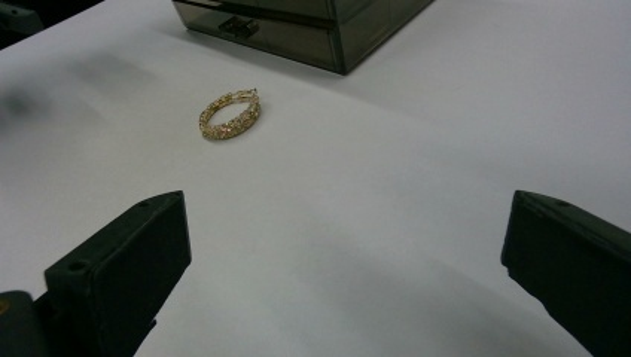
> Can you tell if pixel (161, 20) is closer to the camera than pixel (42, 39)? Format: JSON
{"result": true}
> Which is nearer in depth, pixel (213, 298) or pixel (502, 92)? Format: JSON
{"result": "pixel (213, 298)"}
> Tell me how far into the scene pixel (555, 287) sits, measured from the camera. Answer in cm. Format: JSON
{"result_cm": 7.1}
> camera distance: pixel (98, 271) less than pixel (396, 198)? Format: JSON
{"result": true}
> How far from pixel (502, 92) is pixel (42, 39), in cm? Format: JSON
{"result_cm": 61.1}
